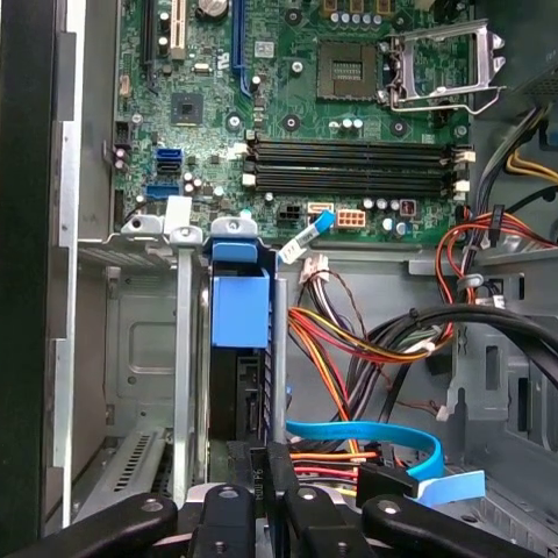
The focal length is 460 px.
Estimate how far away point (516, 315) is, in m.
0.24
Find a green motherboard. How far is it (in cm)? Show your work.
Pixel: (310, 69)
Edges: (116, 113), (466, 123)
Size in pixels = √((466 - 116)² + (123 - 113)²) = 350 px
True size ≈ 24.4 cm
Depth = focal length · true size / size in pixels = 460 · 24.4 / 350 = 32.1 cm
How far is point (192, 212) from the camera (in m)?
0.31
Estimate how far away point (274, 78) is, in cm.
31.8
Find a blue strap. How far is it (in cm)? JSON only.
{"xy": [406, 436], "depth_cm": 19.3}
